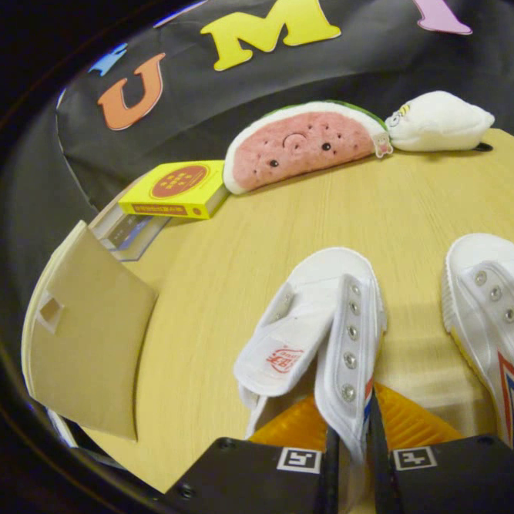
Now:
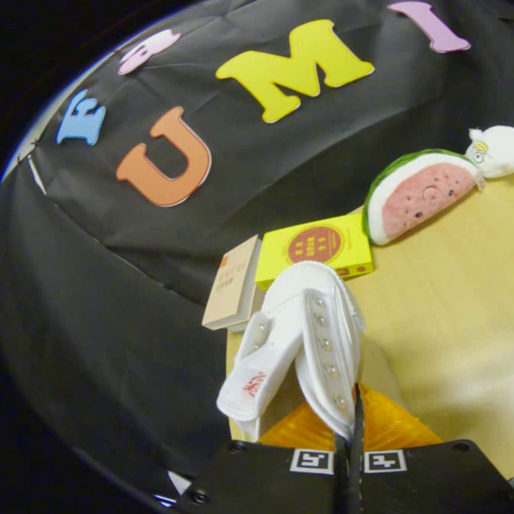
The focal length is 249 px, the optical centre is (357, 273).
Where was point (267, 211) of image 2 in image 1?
[182, 148]
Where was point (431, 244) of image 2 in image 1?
[273, 202]
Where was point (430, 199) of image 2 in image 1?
[292, 147]
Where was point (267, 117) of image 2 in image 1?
[217, 66]
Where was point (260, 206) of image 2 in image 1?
[180, 143]
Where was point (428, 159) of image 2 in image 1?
[316, 107]
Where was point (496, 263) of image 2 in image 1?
[315, 236]
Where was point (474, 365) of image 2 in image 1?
[190, 359]
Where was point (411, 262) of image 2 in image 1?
[239, 217]
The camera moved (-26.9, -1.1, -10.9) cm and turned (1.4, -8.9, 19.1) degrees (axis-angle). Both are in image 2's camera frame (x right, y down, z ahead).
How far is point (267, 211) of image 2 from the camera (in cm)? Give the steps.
In image 1: (182, 148)
Lens distortion: too large to triangulate
Depth ≈ 71.8 cm
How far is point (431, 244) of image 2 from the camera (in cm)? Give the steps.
In image 1: (273, 202)
Lens distortion: too large to triangulate
Depth ≈ 50.4 cm
